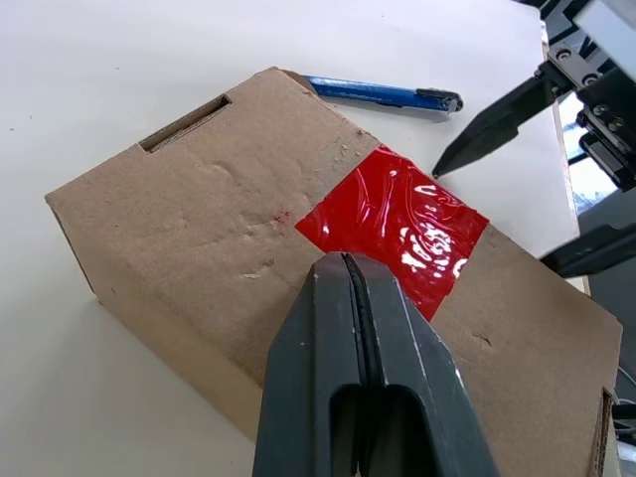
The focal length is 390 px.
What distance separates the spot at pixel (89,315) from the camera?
5.1 in
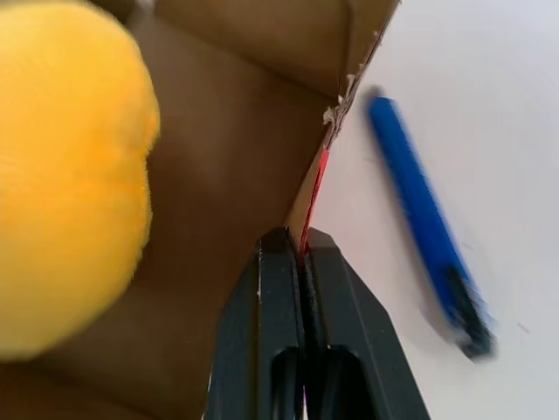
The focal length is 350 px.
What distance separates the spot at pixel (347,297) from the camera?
2.5 in
